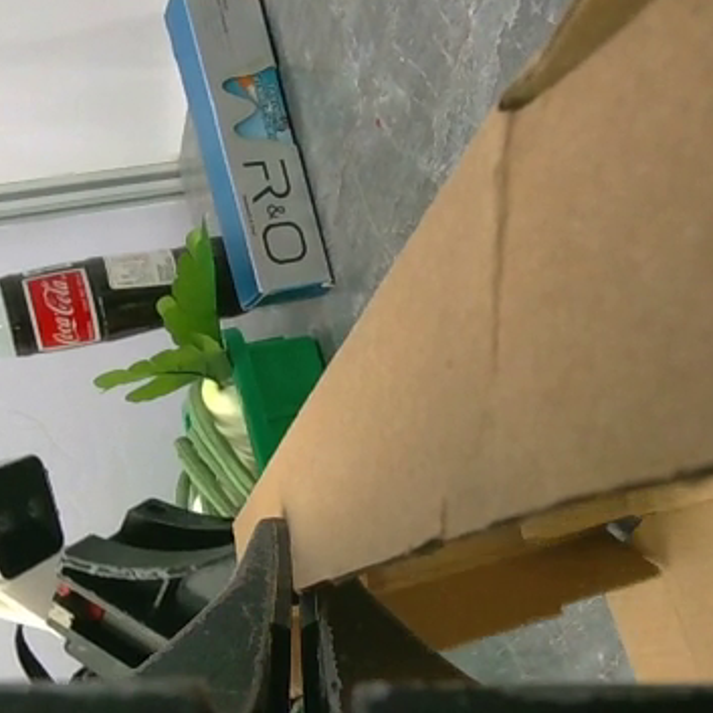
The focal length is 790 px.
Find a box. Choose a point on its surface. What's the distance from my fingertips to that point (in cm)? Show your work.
Where the fingertips would meet: pixel (295, 540), depth ≈ 14.9 cm
Box: pixel (219, 33), depth ≈ 44.8 cm
Ahead = object depth - fingertip depth = 44.8 - 14.9 = 29.9 cm
Right of the fingertips ≈ -4.8 cm
Down from the fingertips ≈ -25.2 cm
Distance = √(ahead² + right² + down²) = √(29.9² + (-4.8)² + (-25.2)²) = 39.4 cm
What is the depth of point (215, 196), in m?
0.471
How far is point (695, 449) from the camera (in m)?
0.050
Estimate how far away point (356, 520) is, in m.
0.105
